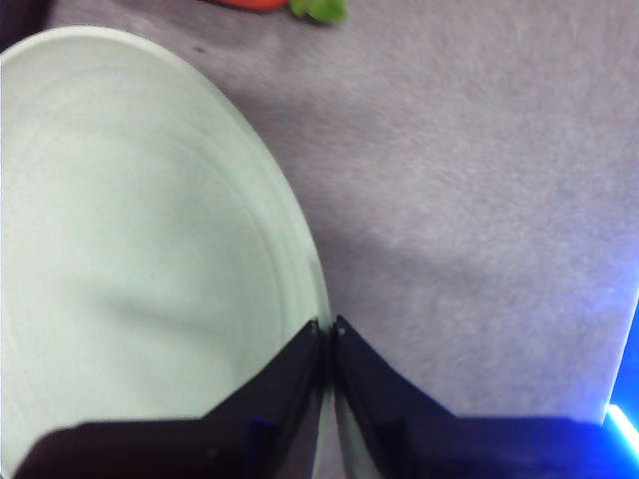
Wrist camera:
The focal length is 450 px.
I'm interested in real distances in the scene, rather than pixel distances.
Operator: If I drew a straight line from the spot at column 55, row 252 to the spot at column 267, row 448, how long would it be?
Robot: 15.9 cm
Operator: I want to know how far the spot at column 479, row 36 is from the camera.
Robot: 22.8 cm
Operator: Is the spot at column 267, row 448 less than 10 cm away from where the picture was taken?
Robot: Yep
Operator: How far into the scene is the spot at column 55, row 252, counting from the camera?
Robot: 18.4 cm
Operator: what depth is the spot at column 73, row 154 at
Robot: 17.3 cm
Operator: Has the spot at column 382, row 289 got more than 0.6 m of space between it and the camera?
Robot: Nope
